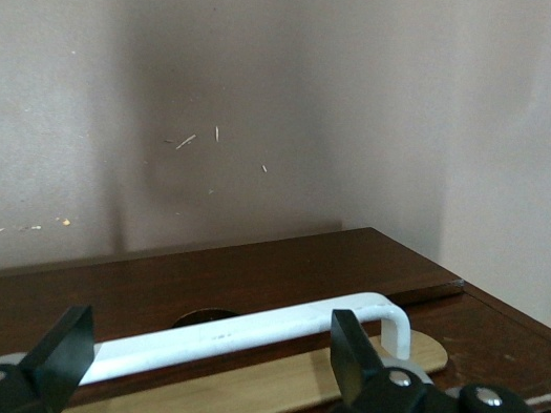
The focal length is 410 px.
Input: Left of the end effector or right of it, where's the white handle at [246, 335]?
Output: right
